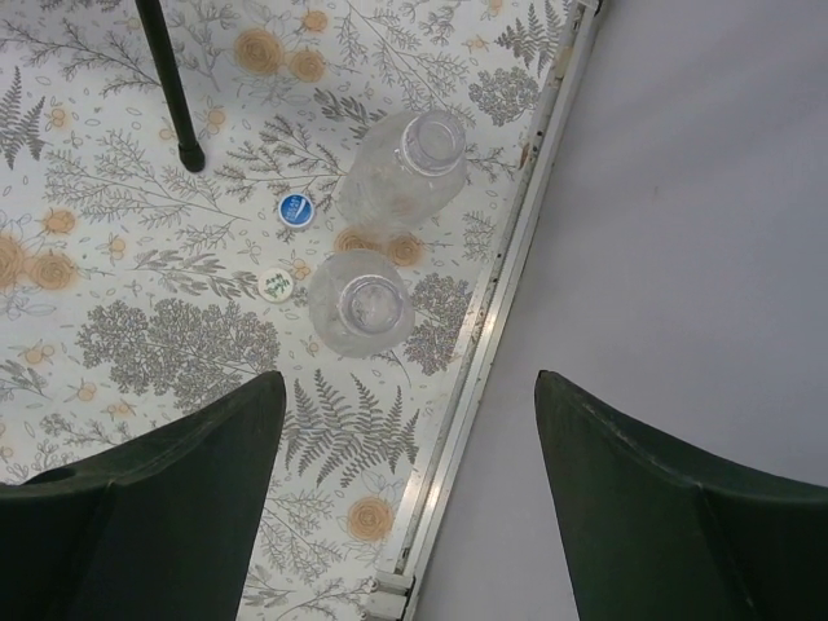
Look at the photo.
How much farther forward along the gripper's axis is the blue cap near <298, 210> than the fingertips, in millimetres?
252 mm
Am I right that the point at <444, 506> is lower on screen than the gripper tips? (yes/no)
yes
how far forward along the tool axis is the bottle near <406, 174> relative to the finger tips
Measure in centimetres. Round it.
14 cm
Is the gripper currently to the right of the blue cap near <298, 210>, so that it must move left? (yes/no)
yes
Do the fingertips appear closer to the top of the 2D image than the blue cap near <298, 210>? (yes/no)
no
